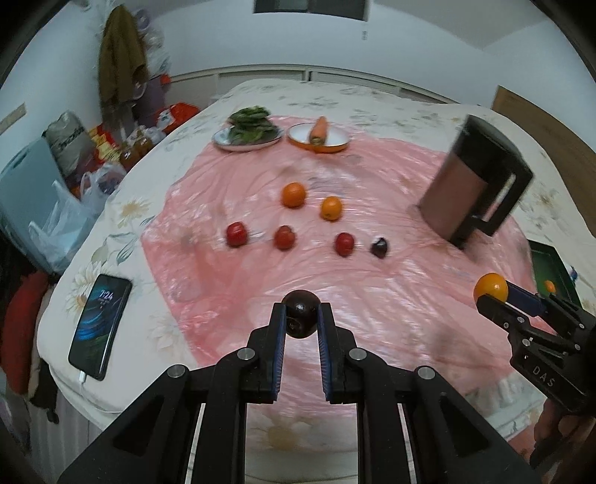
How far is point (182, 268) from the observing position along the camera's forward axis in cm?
29.1

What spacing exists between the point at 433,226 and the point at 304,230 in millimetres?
267

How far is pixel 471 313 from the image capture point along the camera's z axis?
0.838 feet

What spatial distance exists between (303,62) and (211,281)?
2.017m

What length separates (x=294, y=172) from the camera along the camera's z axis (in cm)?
44.9

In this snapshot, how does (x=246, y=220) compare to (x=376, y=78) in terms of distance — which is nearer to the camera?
(x=246, y=220)

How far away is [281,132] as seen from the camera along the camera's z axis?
58.0 centimetres

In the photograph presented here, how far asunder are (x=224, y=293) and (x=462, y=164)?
16.82 inches

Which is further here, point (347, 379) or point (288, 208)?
point (288, 208)

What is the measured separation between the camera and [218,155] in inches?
19.40

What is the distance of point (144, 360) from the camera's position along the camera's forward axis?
8.21 inches

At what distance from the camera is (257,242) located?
0.335m

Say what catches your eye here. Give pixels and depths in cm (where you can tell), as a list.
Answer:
- dark kettle-like jug [475, 182]: 29.2 cm
- phone [100, 328]
- pink sheet [260, 268]: 30.5 cm
- dark plum [301, 314]: 11.5 cm
- carrot [319, 135]: 51.5 cm

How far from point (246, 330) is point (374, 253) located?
0.692 feet

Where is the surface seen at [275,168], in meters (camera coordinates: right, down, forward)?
(-0.049, -0.172, 0.452)

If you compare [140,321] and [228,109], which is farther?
[228,109]

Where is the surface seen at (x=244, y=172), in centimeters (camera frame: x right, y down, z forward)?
(-11.1, -16.1, 43.9)

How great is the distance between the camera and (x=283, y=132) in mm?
579
